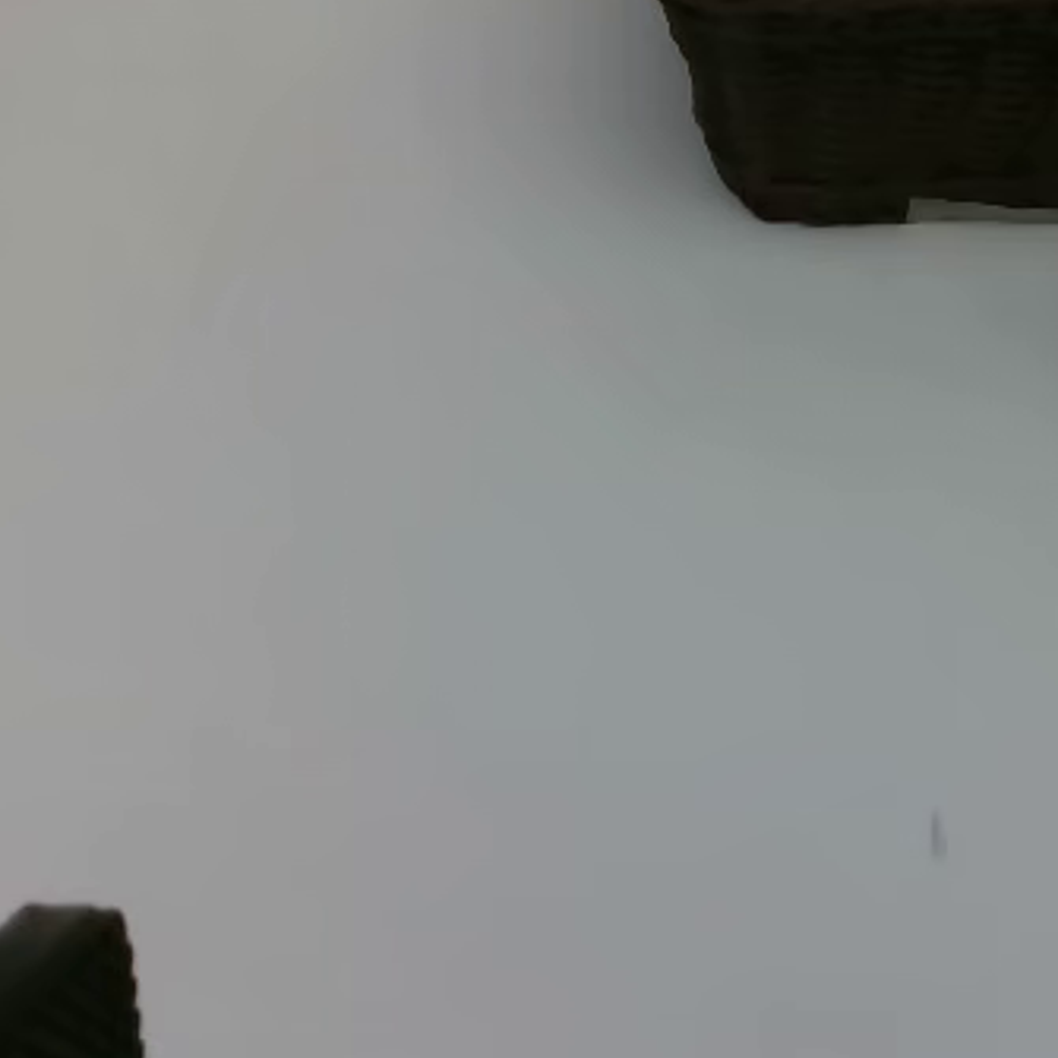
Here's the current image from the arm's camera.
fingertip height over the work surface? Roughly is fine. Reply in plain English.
The drop is 0.25 m.
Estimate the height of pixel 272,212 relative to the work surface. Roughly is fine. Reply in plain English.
Its height is 0.00 m.
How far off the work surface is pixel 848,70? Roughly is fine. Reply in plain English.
It's 0.06 m up.
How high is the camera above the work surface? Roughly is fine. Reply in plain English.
It's 0.37 m up.
